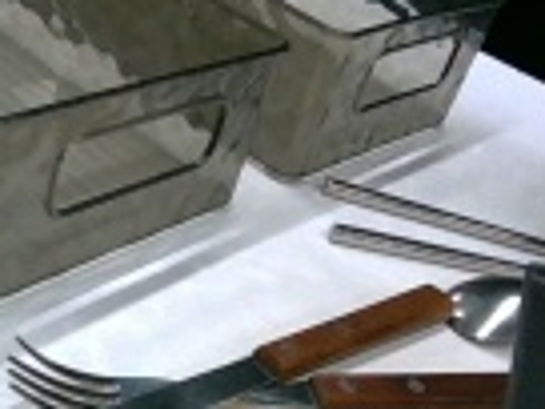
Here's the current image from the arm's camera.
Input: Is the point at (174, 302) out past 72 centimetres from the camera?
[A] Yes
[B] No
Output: [B]
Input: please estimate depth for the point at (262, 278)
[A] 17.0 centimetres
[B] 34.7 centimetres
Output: [B]
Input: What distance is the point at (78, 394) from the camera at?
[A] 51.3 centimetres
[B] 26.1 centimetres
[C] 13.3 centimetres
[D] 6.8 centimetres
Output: [B]
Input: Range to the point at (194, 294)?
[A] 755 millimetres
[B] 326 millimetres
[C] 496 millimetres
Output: [B]
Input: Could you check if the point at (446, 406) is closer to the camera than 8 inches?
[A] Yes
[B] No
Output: [B]
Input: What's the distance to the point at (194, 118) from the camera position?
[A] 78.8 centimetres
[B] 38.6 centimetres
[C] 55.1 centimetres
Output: [B]
